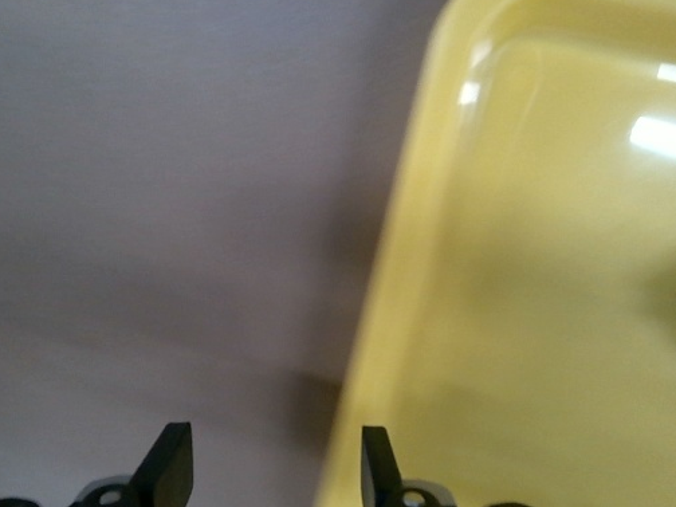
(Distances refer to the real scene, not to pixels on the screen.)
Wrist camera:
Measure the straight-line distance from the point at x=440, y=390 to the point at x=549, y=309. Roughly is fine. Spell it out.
six centimetres
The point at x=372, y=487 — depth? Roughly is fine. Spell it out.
thirteen centimetres
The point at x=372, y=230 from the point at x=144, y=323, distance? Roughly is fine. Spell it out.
eleven centimetres
